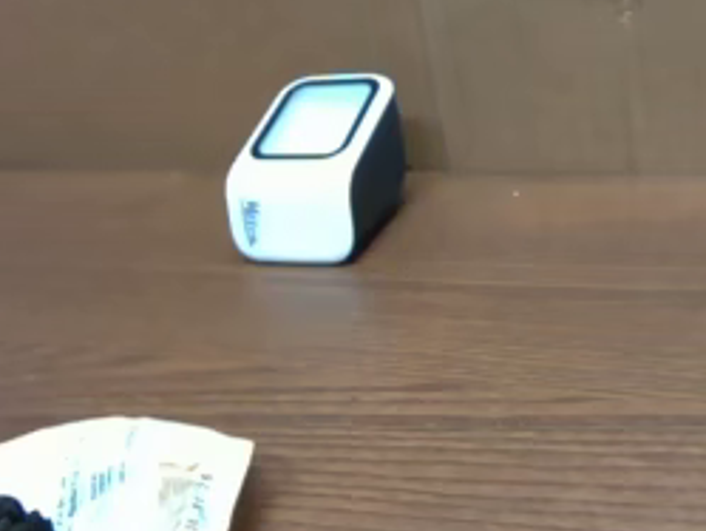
<question>The surface at x=591, y=208 further away than the surface at x=26, y=424? (Y/N)</question>
<answer>Y.</answer>
<question>Give me the range from the camera to the surface at x=267, y=379.</question>
<answer>Approximately 19.6 in.</answer>
<question>Let me know the depth of the surface at x=225, y=504.</question>
<answer>Approximately 14.8 in.</answer>
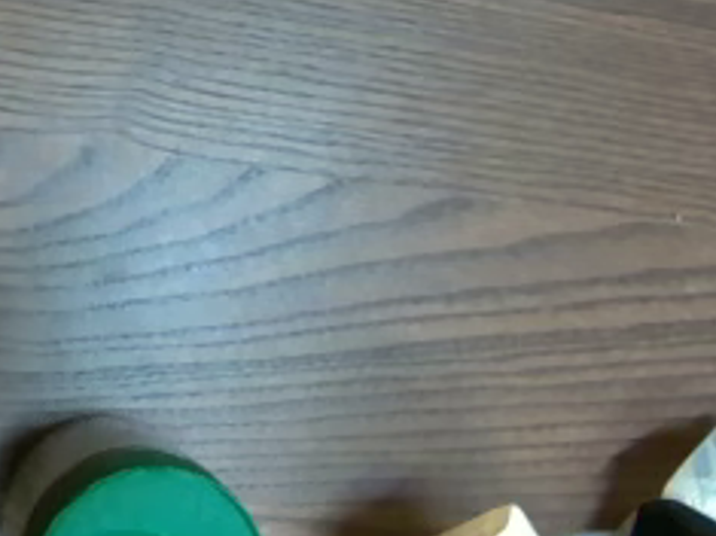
<question>The surface at x=297, y=391 further away than the surface at x=126, y=467? (Y/N)</question>
<answer>Y.</answer>
<question>Give me the range from the camera to the surface at x=421, y=354.</question>
<answer>Approximately 15.3 in.</answer>
<question>Let me know the depth of the surface at x=266, y=397.</question>
<answer>Approximately 14.3 in.</answer>
